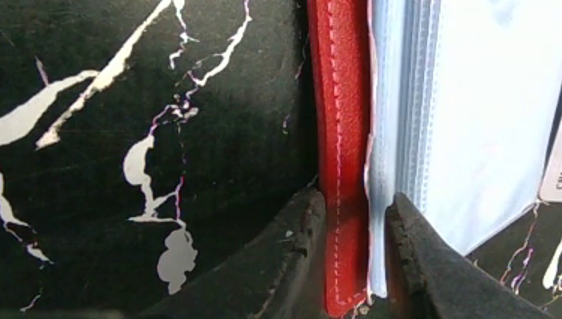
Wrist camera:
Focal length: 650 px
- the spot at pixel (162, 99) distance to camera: 117mm
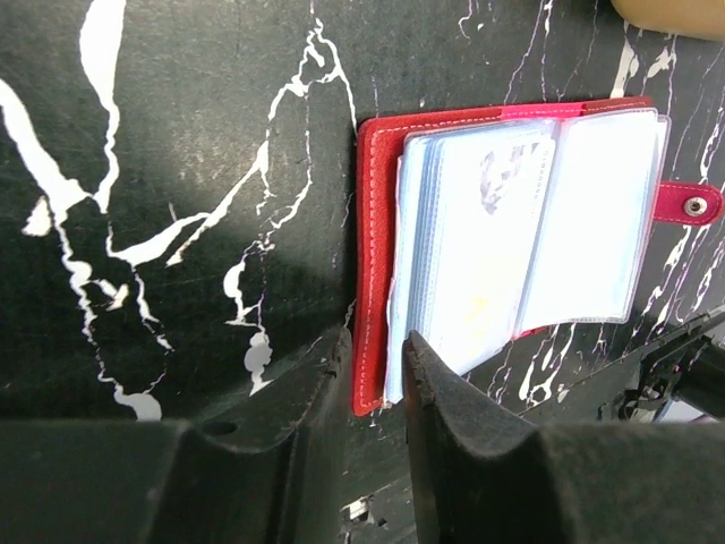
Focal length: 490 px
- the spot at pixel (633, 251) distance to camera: 213mm
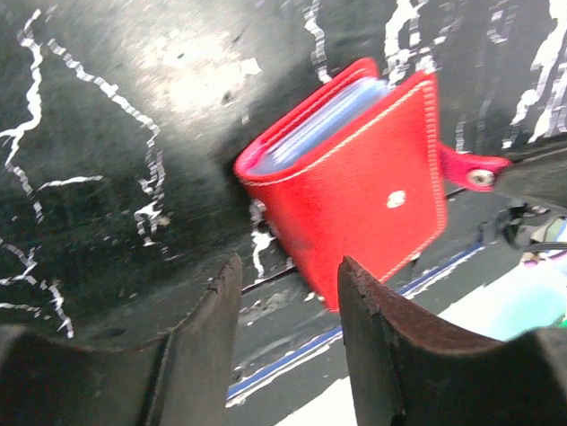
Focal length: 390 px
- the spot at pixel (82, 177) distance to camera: 119mm
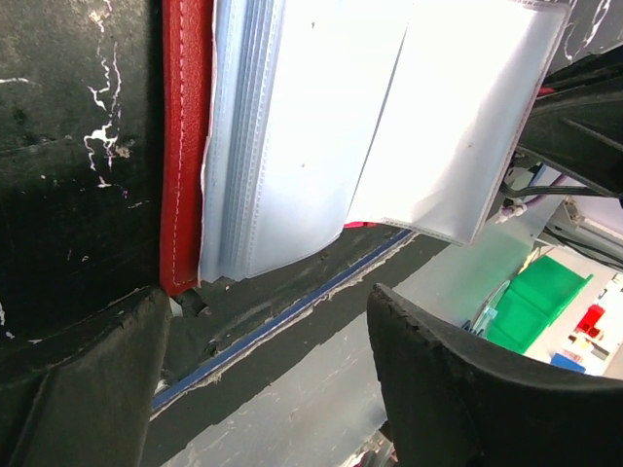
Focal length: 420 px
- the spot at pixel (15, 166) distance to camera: 85mm
